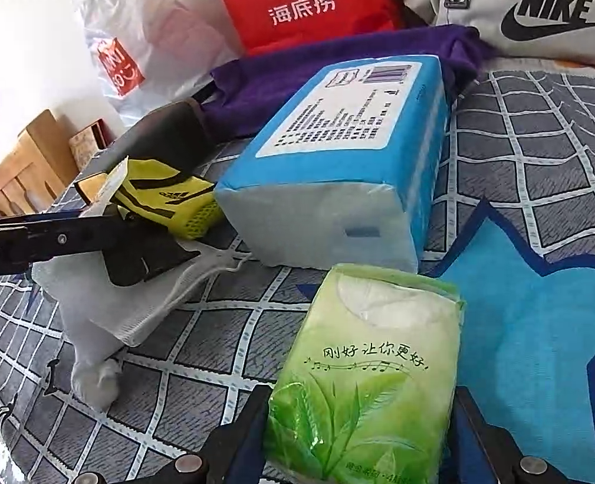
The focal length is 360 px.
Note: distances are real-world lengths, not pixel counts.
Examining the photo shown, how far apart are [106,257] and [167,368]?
0.231 feet

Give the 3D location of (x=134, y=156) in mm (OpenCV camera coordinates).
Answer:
(-140, -76, 282)

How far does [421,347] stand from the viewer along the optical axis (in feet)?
0.338

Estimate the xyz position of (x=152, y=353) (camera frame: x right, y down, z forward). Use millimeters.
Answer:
(-81, 57, 182)

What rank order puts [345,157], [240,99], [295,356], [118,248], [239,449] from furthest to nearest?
[240,99] → [118,248] → [345,157] → [295,356] → [239,449]

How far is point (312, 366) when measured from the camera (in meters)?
0.106

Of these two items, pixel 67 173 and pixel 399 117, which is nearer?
pixel 399 117

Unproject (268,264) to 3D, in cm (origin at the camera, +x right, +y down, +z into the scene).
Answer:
(-1.6, 1.2, 19.9)

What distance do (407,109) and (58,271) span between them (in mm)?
212

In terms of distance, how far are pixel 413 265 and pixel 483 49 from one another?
1.095 feet

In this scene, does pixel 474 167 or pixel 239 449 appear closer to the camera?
pixel 239 449

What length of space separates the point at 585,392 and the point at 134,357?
0.709 feet

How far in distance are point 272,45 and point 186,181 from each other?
0.321 m

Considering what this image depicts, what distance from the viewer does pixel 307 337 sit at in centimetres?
11.4

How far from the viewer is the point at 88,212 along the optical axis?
0.196 metres

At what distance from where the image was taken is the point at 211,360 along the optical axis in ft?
0.534

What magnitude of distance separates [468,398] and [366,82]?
0.178m

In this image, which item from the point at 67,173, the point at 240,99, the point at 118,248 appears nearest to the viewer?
the point at 118,248

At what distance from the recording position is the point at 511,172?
0.613 feet

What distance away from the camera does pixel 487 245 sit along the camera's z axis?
0.154m

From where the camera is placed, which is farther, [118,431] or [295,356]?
[118,431]

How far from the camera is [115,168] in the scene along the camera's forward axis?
23.7 cm

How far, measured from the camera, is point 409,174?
0.140m
